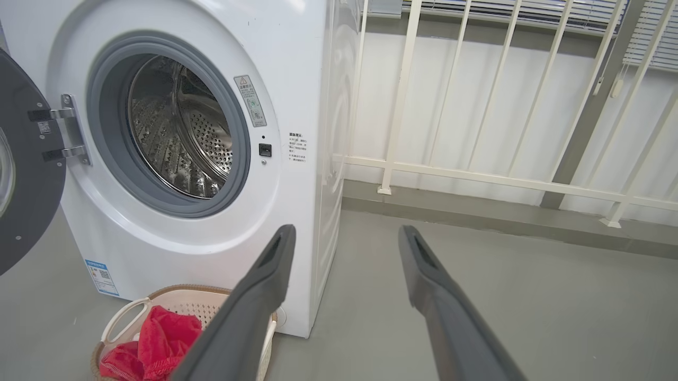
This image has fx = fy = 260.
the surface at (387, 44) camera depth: 115.8 centimetres.
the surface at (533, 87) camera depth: 115.1 centimetres.
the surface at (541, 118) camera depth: 122.1 centimetres.
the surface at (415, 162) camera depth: 137.5 centimetres.
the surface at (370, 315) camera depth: 73.9 centimetres.
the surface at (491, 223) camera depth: 123.1 centimetres.
